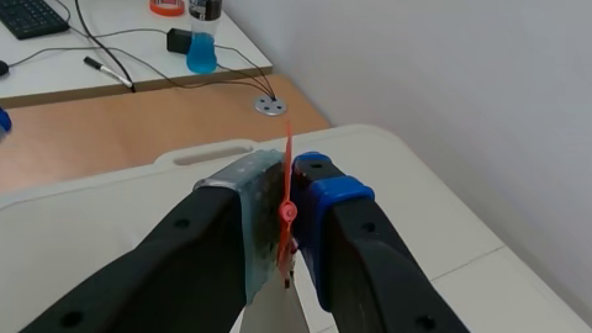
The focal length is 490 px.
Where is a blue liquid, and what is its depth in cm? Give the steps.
Position in the image: (201, 58)
Edge pixels: (202, 33), (202, 73)
Apparent size = 73 − 33 = 40 px
Physical size ≈ 9.1 cm
Depth = focal length × physical size / apparent size = 490 × 9.1 / 40 = 111.5 cm
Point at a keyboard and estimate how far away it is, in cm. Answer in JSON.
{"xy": [21, 9], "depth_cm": 112.8}
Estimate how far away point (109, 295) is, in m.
0.068
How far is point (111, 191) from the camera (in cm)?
52.6
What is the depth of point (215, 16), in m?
1.049
